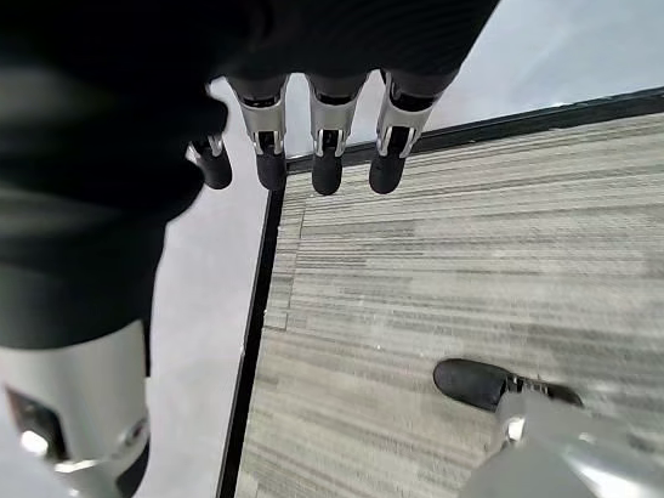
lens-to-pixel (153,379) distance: 24.6 inches
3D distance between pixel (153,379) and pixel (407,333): 17.5 inches
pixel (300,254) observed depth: 34.5 inches
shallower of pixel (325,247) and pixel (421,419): pixel (421,419)
